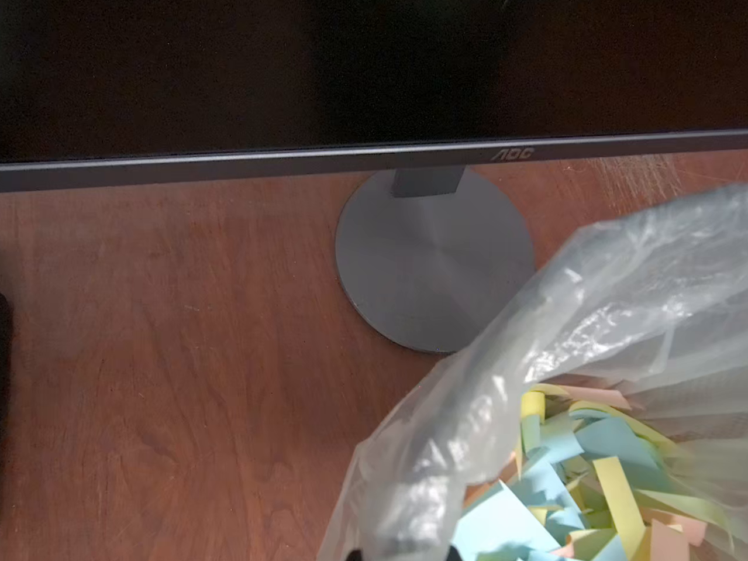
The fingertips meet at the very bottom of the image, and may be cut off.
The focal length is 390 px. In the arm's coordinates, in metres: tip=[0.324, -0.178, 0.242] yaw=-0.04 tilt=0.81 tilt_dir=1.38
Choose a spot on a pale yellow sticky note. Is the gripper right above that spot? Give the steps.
Pale yellow sticky note: at (610, 474)
Going straight down, the gripper lands at: (407, 554)
Error right in the image ≈ 0.110 m
Error up in the image ≈ 0.017 m
Image right, in the arm's axes = (cos(yaw), sin(yaw)) = (cos(-0.04), sin(-0.04)) = (0.999, -0.040)
Image up, in the arm's axes = (-sin(yaw), cos(yaw)) = (0.040, 0.999)
Move = error right × image right + error up × image up = 0.110 × (0.999, -0.040) + 0.017 × (0.040, 0.999) = (0.111, 0.013) m
Target = tip + move = (0.324, -0.178) + (0.111, 0.013) = (0.435, -0.165) m
Length of the move = √(0.111² + 0.013²) = 0.112 m
Lined up (within 0.02 m)? 0.112 ≥ 0.02, so no
